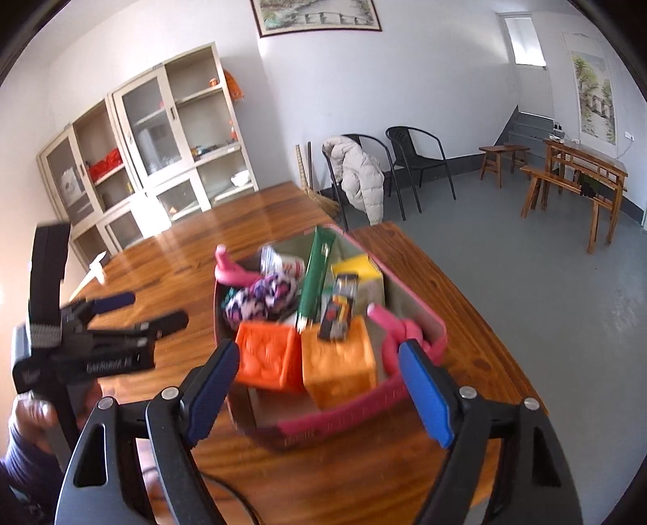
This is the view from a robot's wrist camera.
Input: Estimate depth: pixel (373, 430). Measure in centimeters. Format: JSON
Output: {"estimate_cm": 17.9}
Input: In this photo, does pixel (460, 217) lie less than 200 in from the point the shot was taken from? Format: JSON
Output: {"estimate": true}
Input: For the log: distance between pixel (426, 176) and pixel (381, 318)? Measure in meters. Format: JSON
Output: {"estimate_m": 3.013}
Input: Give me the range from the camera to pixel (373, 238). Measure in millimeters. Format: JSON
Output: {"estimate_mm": 991}
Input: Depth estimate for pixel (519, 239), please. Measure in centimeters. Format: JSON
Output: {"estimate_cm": 152.4}
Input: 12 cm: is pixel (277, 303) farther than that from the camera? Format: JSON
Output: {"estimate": true}
